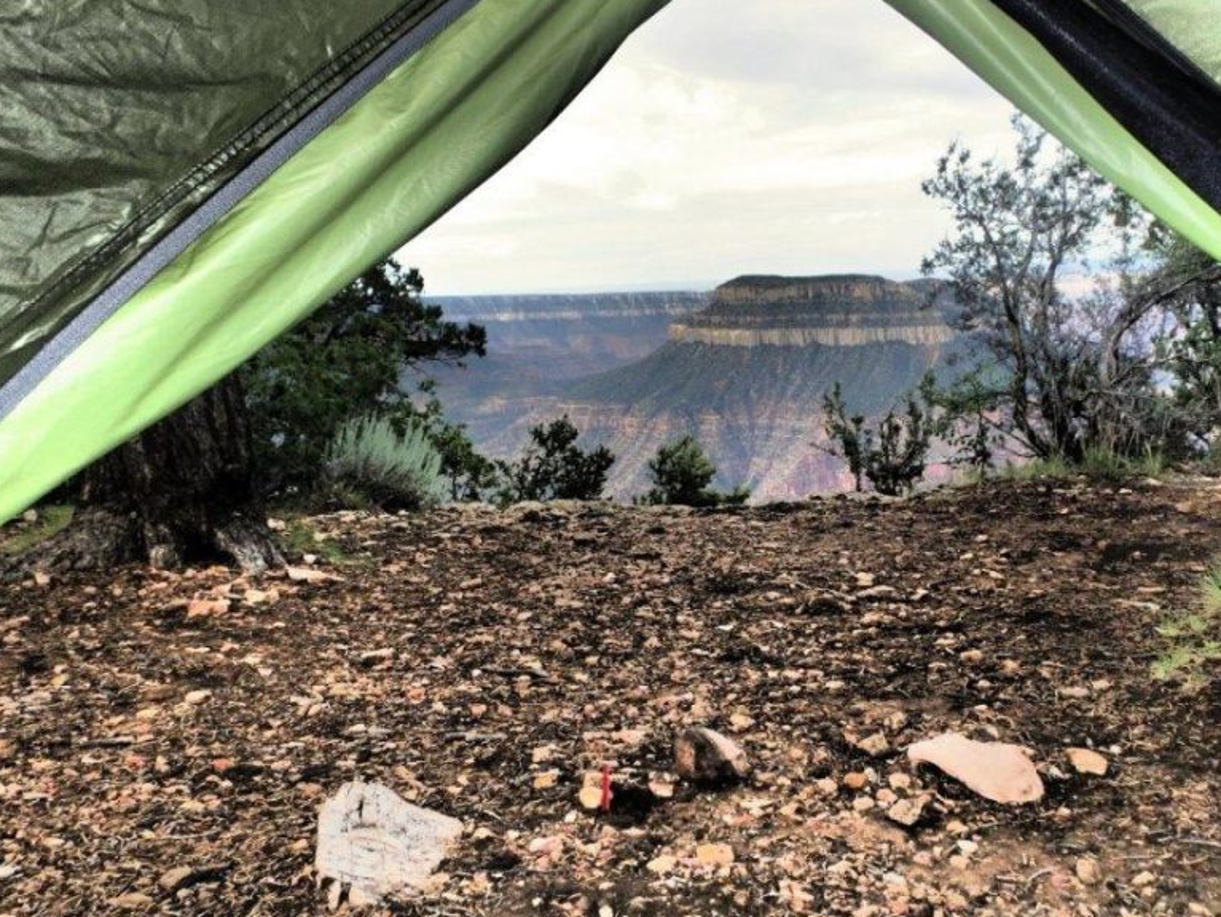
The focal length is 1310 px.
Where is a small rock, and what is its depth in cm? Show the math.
Position in the image: (378, 841)
Edges: (316, 841), (453, 841)
Size in pixels = 453 - 316 = 137 px
True size ~ 16.0 cm
Distance from the camera = focal length * true size / size in pixels = 1310 * 16.0 / 137 = 153.0 cm
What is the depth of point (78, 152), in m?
0.87
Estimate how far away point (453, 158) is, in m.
1.29
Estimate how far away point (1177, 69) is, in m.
1.00
